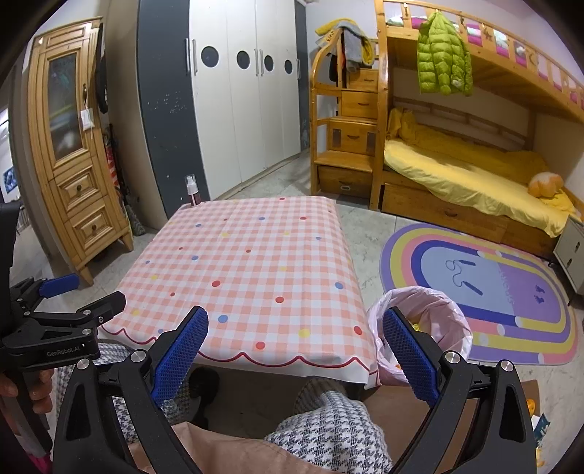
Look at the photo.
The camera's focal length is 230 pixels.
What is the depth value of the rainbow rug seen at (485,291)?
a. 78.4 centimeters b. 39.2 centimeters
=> a. 78.4 centimeters
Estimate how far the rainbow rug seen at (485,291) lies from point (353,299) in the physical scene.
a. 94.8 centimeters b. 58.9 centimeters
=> a. 94.8 centimeters
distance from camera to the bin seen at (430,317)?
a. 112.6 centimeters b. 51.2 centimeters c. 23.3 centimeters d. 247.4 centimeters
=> b. 51.2 centimeters
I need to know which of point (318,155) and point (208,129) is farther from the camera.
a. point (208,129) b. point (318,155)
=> b. point (318,155)
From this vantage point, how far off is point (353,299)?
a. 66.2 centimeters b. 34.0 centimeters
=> b. 34.0 centimeters
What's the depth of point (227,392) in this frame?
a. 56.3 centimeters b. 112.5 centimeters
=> a. 56.3 centimeters
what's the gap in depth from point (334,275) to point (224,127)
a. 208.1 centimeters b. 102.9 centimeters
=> b. 102.9 centimeters
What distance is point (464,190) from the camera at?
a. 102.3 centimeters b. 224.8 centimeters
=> a. 102.3 centimeters
